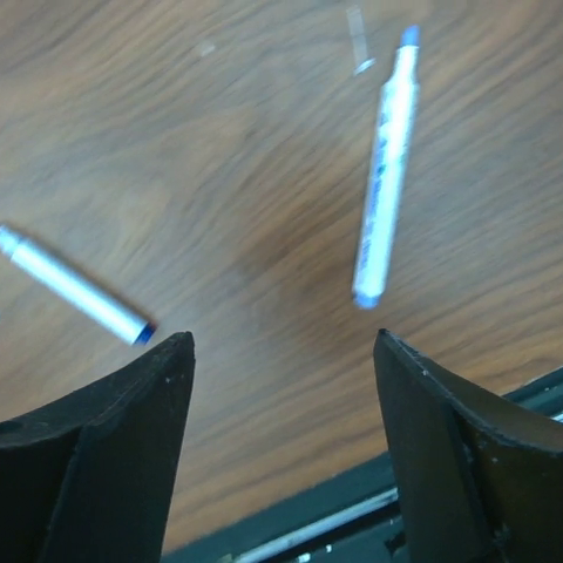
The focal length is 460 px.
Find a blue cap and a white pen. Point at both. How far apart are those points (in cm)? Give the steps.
Blue cap: at (409, 40), depth ~ 18.0 cm
White pen: at (401, 88), depth ~ 18.4 cm
Offset across the image ~ 1.8 cm
Depth offset = 18.4 - 18.0 = 0.4 cm
Straight-line distance = sqrt(offset across the image**2 + depth offset**2) = sqrt(1.8**2 + 0.4**2) = 1.8 cm
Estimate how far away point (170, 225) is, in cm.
20.7
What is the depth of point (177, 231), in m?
0.207
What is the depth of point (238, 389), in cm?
23.0
